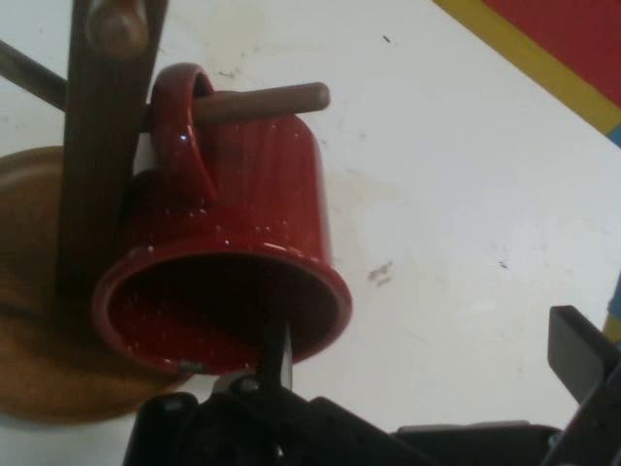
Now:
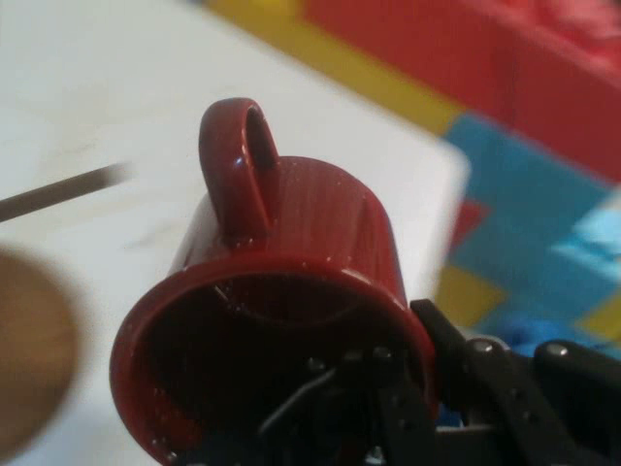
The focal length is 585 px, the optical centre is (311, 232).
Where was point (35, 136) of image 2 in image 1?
[188, 37]
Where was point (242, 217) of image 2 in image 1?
moved
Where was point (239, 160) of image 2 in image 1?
moved
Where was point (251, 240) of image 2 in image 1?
moved
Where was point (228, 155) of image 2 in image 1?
moved
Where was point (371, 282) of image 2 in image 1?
moved
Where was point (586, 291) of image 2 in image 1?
out of view
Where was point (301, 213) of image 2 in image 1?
moved
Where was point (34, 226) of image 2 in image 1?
hidden
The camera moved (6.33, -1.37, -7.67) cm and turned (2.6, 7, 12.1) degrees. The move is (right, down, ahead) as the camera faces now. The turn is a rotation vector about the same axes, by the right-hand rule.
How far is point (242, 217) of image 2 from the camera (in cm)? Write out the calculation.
In image 1: it moved, so can't triangulate
Depth by eye ≈ 14.0 cm
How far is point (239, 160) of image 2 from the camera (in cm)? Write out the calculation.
In image 1: it moved, so can't triangulate
Depth by eye ≈ 13.5 cm
